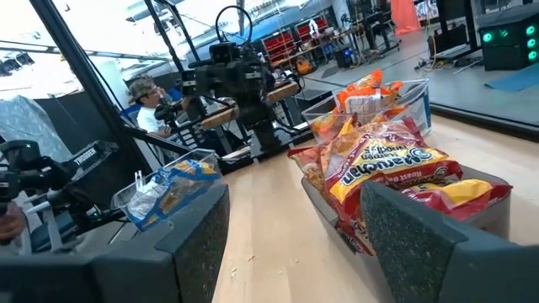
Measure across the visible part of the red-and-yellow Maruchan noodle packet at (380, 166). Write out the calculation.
Real span ≈ 12.0 cm
Opposite edges: (329, 192), (425, 144)
Span in pixels = √((425 − 329)² + (192 − 144)²) = 107 px
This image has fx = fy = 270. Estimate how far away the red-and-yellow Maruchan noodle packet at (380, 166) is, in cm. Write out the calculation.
Distance = focal length × real span ÷ span in pixels = 270 × 12.0 ÷ 107 = 30.3 cm
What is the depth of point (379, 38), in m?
5.562
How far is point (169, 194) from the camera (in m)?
0.600
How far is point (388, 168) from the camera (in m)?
0.258
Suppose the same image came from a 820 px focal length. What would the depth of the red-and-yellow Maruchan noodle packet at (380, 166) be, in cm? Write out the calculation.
Distance = focal length × real span ÷ span in pixels = 820 × 12.0 ÷ 107 = 92.0 cm
